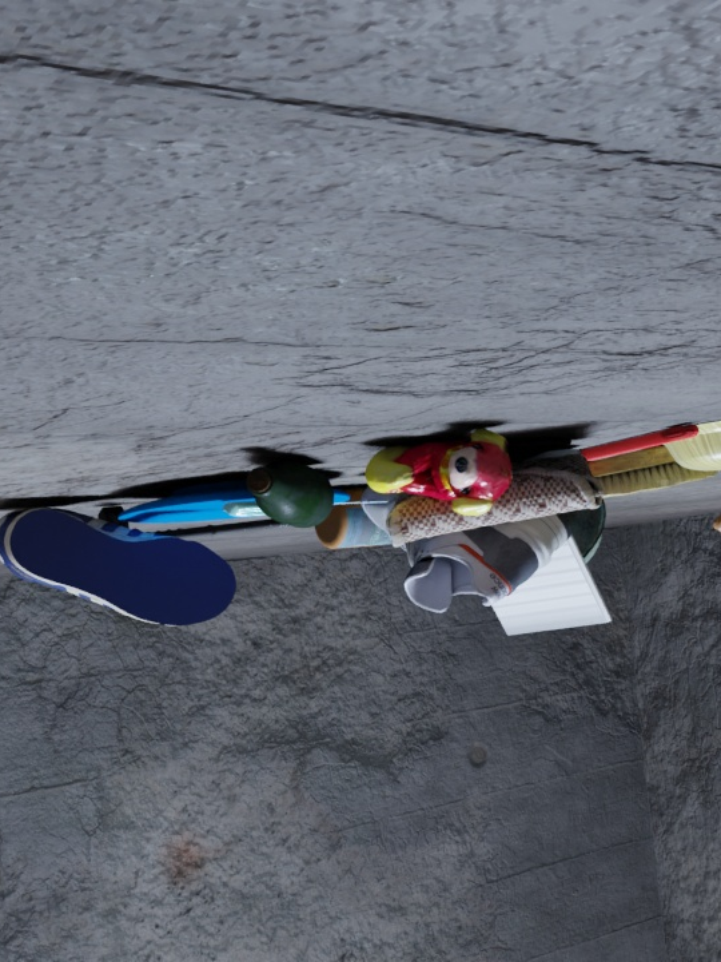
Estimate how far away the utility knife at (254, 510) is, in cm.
114.0
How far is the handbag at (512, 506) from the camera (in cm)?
107.7
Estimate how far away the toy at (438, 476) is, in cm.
98.9
